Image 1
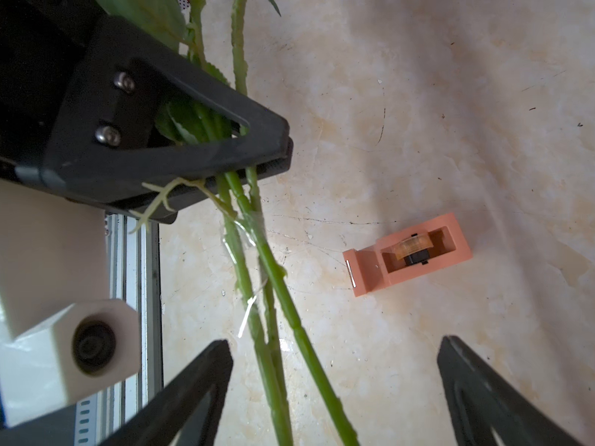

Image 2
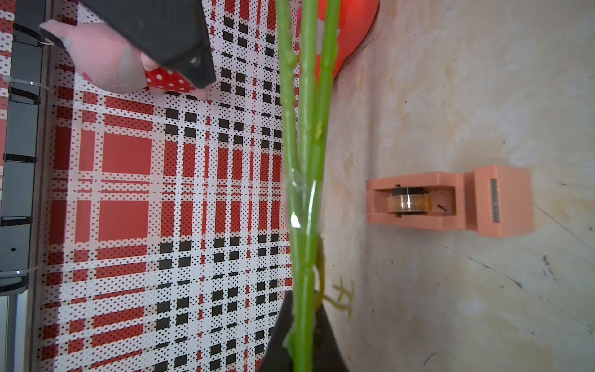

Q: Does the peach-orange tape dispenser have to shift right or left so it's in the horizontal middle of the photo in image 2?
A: left
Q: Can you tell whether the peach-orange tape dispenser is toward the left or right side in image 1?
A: right
